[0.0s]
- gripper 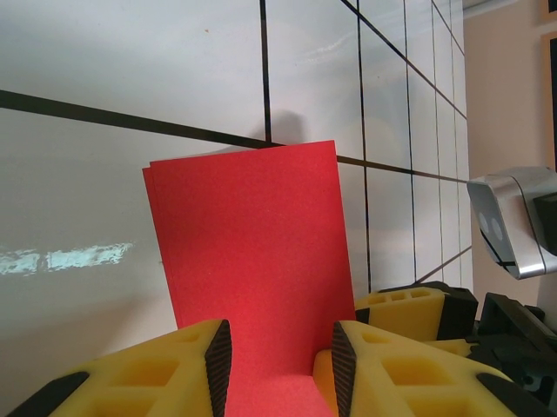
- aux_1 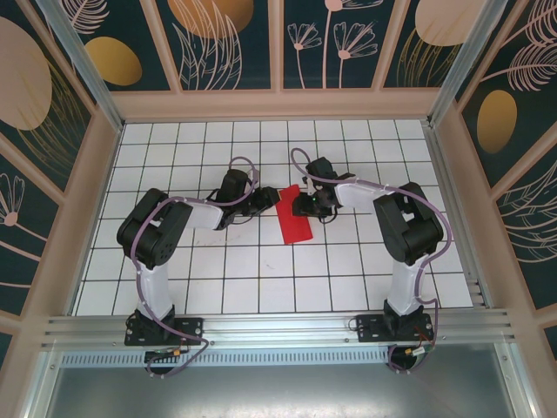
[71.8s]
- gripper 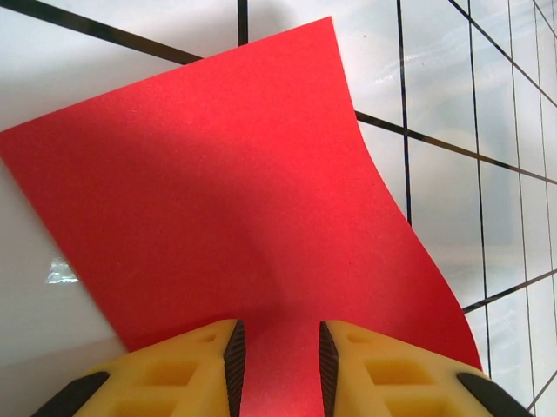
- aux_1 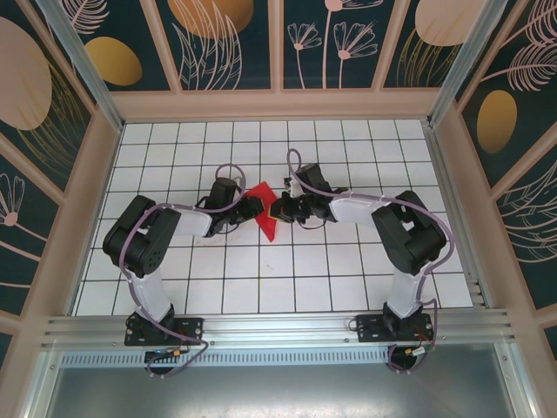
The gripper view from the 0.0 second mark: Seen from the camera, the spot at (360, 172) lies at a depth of 22.2cm.
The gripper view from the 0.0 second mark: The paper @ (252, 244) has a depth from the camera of 13.1cm.
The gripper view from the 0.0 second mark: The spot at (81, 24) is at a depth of 9.0cm.
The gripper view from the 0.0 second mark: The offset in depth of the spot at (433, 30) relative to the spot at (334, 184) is 24.2cm.
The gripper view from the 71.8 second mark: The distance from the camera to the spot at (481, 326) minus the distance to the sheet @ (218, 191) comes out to 12.7cm.
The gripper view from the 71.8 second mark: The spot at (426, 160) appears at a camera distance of 18.6cm.
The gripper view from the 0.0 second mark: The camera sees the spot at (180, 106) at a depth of 11.4cm.
